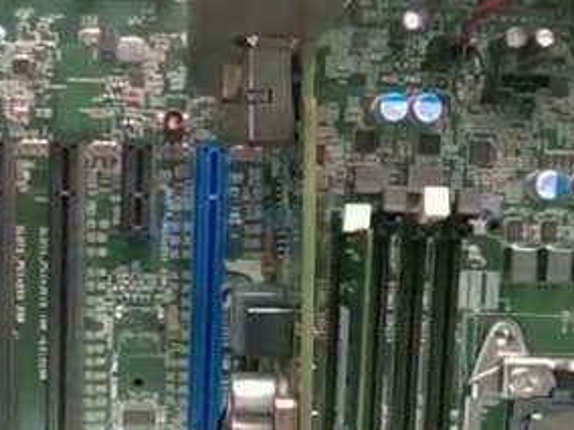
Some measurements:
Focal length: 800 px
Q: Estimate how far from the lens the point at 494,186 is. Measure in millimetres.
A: 240 mm
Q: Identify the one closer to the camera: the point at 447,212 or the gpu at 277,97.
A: the gpu at 277,97
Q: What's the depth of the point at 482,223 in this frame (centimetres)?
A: 24.0 cm
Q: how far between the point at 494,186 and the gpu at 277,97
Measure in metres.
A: 0.133 m
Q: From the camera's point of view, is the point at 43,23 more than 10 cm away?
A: yes
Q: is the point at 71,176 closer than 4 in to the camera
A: no
